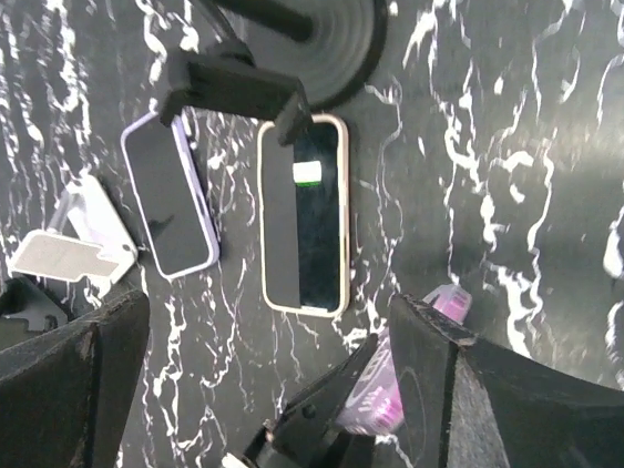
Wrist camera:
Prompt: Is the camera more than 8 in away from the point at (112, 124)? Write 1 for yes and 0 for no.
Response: 1

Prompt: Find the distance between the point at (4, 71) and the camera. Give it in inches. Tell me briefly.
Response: Its depth is about 22.7 in.

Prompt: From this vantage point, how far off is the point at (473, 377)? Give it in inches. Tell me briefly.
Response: I'd estimate 3.2 in.

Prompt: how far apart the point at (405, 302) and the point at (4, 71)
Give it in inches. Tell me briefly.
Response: It comes to 25.1 in.

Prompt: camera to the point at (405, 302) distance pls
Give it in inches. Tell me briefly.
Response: Its depth is about 5.2 in.

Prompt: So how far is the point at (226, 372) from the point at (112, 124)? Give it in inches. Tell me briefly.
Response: Estimated: 10.9 in.

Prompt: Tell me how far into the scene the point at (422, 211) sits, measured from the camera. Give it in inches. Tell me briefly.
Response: The camera is 13.3 in from the point at (422, 211).

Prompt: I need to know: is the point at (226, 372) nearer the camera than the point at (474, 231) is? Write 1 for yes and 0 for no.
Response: 0

